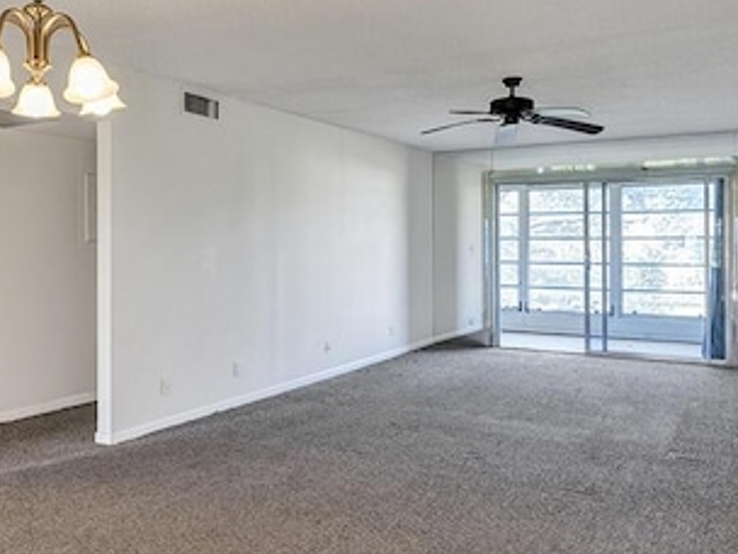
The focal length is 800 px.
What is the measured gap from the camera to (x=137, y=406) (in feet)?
19.1

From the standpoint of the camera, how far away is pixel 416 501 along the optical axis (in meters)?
4.53

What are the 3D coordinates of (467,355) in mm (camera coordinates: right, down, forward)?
(1188, 1002, 10388)

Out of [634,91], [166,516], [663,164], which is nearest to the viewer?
[166,516]

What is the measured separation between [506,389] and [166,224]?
3.81 metres

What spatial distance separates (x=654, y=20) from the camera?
16.7ft

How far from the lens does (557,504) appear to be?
4.59 metres

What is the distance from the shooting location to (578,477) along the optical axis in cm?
514

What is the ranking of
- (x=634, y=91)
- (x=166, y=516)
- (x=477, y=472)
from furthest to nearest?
1. (x=634, y=91)
2. (x=477, y=472)
3. (x=166, y=516)

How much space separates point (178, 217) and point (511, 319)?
7.82 meters

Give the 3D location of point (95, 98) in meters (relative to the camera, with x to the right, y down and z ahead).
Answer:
(-0.96, -0.63, 2.72)

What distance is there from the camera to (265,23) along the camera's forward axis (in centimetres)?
475

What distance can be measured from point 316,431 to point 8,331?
2653 mm

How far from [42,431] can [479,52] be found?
14.0 feet

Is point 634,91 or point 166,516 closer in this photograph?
point 166,516

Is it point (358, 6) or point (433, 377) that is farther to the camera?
point (433, 377)

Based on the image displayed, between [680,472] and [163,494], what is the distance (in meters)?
3.23

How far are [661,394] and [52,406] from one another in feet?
18.7

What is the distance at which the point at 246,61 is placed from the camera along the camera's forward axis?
571cm

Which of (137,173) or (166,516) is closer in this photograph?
(166,516)

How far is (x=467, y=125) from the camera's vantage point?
8575 mm

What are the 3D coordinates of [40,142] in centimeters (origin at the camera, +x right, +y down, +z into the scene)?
(-277, -114, 646)

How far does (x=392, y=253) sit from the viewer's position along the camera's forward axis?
1037 cm
